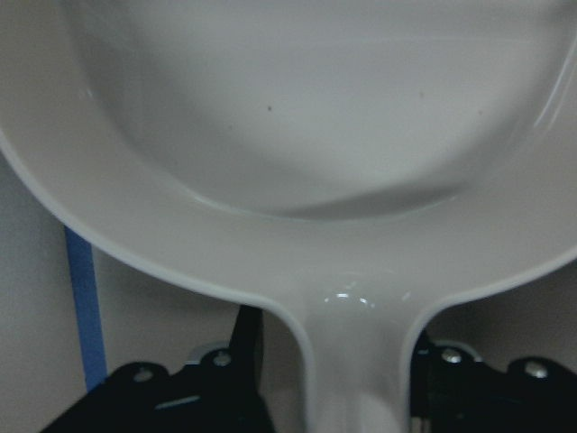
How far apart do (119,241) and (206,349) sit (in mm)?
45

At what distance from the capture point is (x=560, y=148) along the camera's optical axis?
161 millimetres

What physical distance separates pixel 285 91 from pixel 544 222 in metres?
0.105

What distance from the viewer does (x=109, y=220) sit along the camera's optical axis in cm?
13.3

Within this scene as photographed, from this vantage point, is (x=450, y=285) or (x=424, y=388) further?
(x=450, y=285)

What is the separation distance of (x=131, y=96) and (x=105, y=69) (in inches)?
0.52

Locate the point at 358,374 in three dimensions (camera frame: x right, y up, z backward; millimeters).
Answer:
(18, -45, -119)

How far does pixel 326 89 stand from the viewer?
165mm

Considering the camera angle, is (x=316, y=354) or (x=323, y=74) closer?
(x=316, y=354)

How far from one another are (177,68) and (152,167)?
3.9cm

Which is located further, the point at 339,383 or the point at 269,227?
the point at 269,227

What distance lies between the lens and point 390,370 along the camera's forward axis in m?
0.118

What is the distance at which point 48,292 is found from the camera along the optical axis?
0.564 feet

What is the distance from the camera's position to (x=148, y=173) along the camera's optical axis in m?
0.161

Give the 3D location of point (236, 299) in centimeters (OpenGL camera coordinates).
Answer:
(-1.8, -2.6, -13.1)

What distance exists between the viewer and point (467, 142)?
0.172 m

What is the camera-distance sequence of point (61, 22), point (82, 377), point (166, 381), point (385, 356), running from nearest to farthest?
1. point (166, 381)
2. point (385, 356)
3. point (61, 22)
4. point (82, 377)

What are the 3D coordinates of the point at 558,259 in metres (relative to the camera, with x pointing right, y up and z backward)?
(0.083, -0.014, -0.132)

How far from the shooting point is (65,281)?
0.172m

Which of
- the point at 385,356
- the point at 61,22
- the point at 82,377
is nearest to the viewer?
the point at 385,356

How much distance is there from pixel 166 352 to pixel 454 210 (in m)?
0.133

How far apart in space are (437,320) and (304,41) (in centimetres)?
13.0

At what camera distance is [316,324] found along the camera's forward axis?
0.131 m
